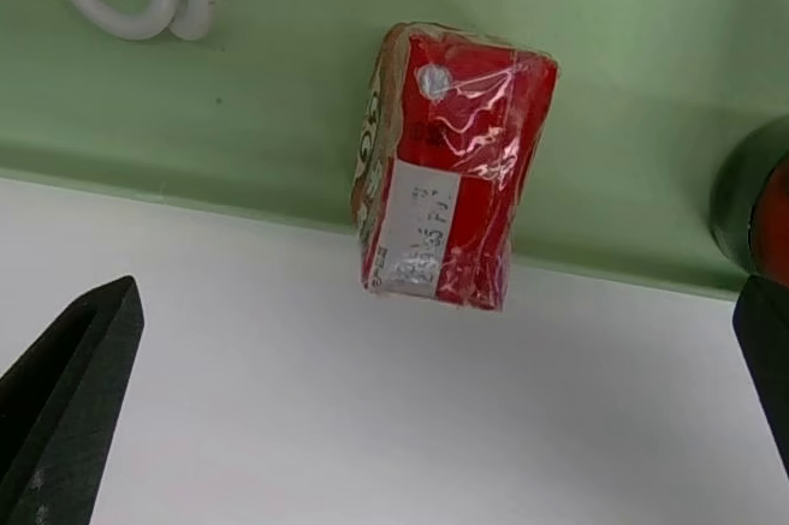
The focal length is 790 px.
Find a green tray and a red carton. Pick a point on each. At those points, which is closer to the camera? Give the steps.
Green tray: at (728, 10), depth ≈ 21.2 cm
Red carton: at (461, 85), depth ≈ 12.8 cm
Compare the depths: 12.8 < 21.2
Closer: red carton
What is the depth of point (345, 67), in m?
0.217
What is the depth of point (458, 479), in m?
0.261
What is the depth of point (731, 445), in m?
0.257
